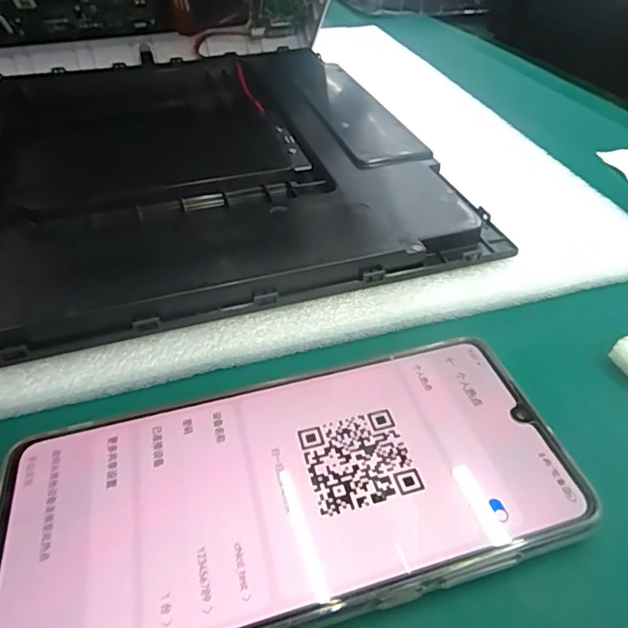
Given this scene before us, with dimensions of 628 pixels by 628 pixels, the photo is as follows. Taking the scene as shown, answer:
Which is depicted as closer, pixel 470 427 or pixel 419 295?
pixel 470 427

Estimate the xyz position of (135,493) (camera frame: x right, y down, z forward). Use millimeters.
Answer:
(-47, 48, 130)

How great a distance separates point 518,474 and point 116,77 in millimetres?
358

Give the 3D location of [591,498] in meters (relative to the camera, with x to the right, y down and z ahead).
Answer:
(0.071, 0.047, 0.119)

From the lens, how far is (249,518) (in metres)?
0.122

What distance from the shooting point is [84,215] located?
22.5 centimetres

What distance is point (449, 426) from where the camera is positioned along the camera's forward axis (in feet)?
0.459

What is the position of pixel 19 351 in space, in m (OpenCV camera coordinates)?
(-0.094, 0.013, 0.163)

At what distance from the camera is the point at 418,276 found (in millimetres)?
192

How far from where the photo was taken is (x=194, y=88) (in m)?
0.344

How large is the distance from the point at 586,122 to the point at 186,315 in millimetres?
304

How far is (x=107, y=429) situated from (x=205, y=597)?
60 millimetres

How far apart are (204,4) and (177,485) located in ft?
1.049

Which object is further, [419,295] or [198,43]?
[198,43]

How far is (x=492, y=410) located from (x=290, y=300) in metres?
0.081

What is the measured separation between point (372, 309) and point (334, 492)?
0.075m

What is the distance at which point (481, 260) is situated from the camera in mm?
196

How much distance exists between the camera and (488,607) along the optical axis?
0.111 meters

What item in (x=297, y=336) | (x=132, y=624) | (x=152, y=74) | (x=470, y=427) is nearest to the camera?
(x=132, y=624)

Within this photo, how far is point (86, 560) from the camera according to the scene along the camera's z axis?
0.117 m

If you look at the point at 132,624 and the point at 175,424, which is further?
the point at 175,424

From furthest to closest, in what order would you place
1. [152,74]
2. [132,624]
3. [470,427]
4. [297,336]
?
1. [152,74]
2. [297,336]
3. [470,427]
4. [132,624]

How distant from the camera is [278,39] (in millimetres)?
410
